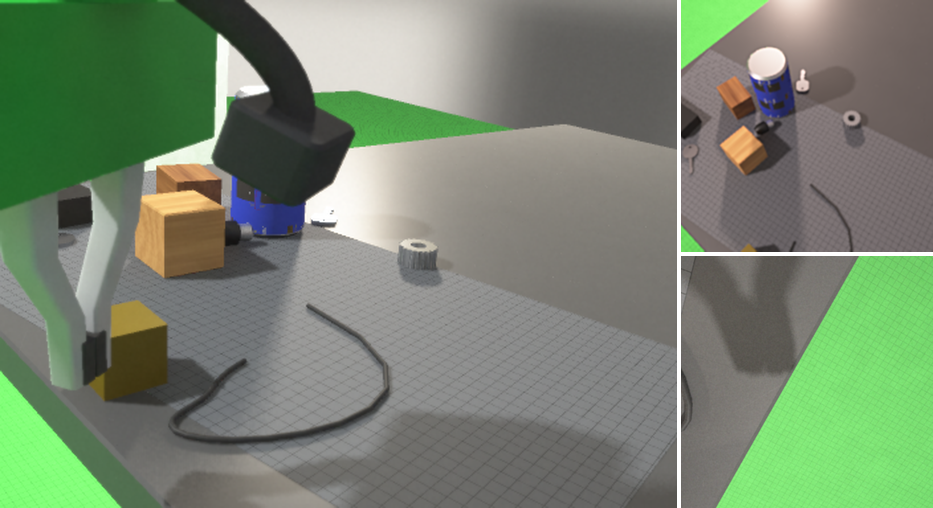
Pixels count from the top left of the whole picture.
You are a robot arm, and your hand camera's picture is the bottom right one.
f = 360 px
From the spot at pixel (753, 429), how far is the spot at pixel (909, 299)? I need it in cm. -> 81.8 cm
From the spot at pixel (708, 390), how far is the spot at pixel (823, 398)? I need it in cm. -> 82.1 cm
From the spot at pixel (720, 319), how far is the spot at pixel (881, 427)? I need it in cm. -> 90.0 cm
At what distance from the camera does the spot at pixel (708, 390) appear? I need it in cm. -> 15.9 cm
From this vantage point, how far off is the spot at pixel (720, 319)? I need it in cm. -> 15.0 cm
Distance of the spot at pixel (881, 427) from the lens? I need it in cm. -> 100.4 cm
